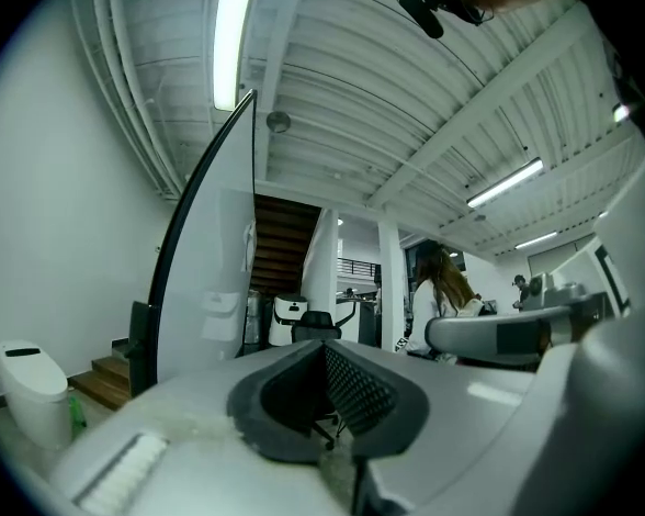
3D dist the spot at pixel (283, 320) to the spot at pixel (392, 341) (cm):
160
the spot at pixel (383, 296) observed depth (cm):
235
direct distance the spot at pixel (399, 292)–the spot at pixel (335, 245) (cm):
115
